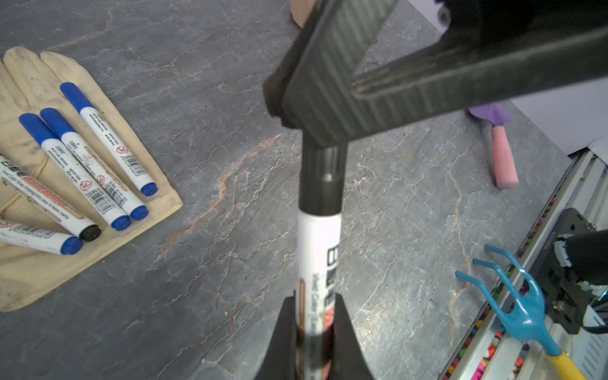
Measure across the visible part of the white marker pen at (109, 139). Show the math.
Actual span ≈ 13.9 cm
Endpoints: (64, 82), (153, 194)
Apparent span = sqrt((153 - 64)^2 + (194 - 82)^2) = 143 px
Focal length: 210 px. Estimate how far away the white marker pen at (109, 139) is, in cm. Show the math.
Distance = focal length * actual span / apparent span = 210 * 13.9 / 143 = 20.4 cm
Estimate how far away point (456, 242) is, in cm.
27.8
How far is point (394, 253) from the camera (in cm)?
25.0
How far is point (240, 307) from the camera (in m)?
0.193
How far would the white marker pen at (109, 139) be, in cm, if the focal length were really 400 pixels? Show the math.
Distance = focal length * actual span / apparent span = 400 * 13.9 / 143 = 38.9 cm
